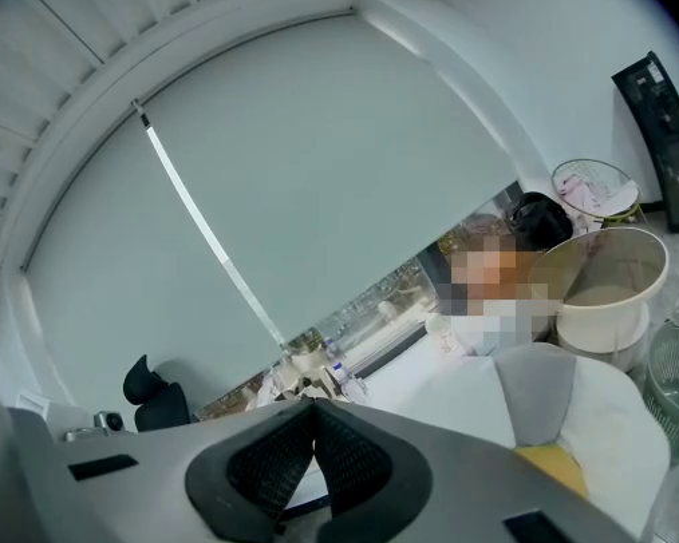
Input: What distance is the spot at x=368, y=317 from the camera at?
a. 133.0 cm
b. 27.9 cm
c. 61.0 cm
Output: a
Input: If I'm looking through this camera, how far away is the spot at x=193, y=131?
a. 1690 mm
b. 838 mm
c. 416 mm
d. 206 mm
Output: b
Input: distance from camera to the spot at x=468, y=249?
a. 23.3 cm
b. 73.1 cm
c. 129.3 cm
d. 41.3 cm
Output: c
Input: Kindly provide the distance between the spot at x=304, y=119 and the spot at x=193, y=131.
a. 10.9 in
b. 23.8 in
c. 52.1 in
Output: b
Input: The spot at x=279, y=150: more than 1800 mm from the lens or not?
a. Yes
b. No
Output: b
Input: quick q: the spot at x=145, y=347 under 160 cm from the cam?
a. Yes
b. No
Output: a
